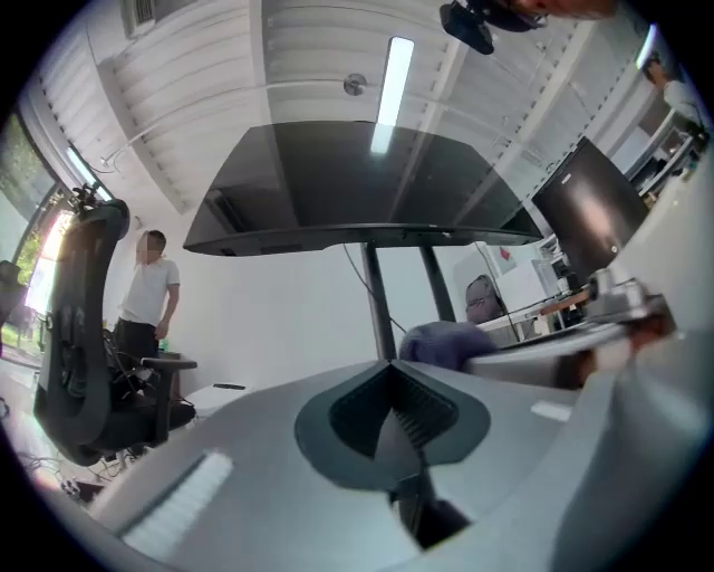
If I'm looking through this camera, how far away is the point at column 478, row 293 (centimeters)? Looks like 95.4 centimeters.
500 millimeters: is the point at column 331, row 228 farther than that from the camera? no
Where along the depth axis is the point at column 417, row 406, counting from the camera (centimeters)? Approximately 7.5 centimeters.
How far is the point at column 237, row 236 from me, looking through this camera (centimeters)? I'd estimate 31.4 centimeters.
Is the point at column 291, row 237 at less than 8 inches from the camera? no
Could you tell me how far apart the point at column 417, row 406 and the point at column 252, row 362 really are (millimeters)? Just about 1396 millimeters.
